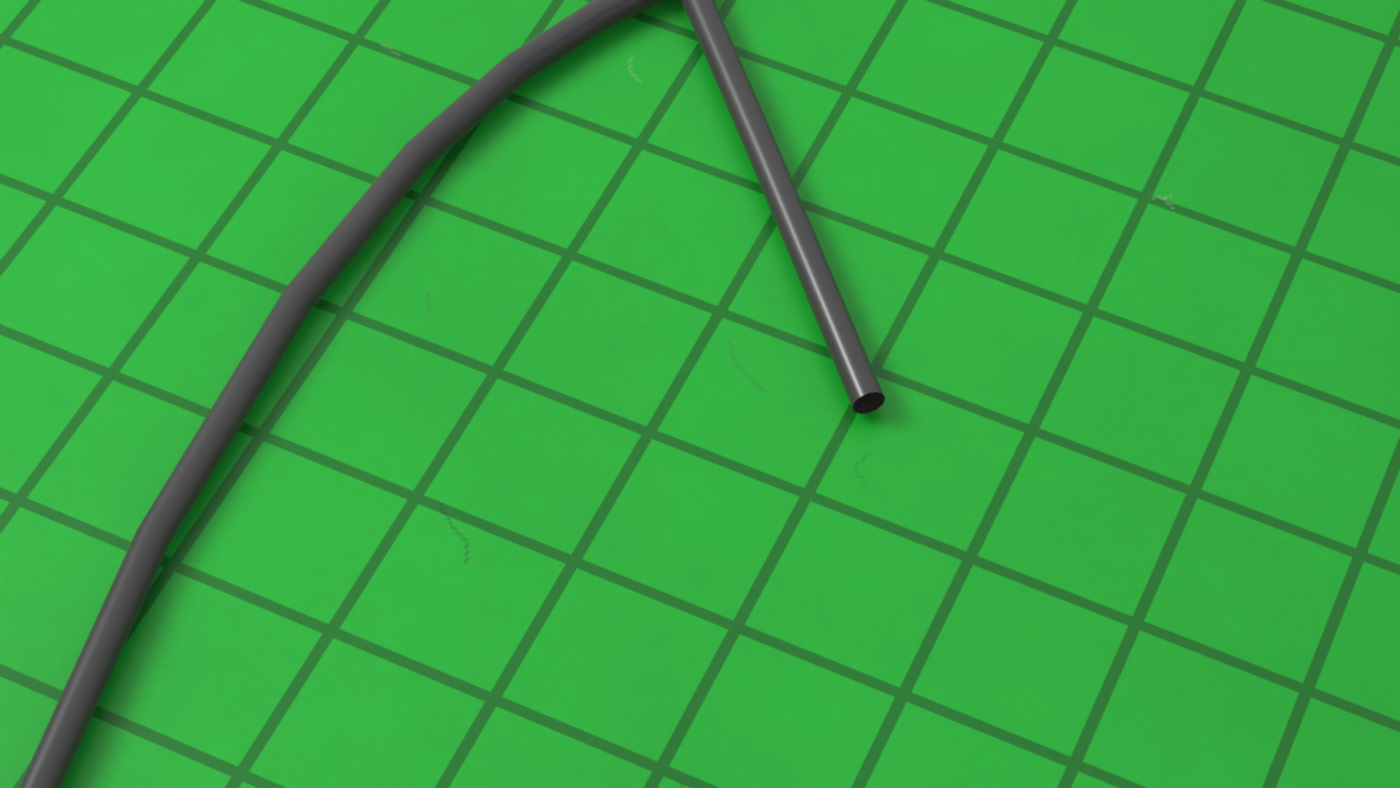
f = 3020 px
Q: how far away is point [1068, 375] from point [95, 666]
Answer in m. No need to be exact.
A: 0.16 metres
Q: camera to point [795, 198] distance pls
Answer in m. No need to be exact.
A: 0.49 metres
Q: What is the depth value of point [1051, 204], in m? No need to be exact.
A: 0.50 metres
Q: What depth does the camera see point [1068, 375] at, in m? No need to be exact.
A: 0.48 metres
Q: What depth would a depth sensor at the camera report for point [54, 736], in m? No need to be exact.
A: 0.42 metres
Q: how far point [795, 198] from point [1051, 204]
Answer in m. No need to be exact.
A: 0.04 metres
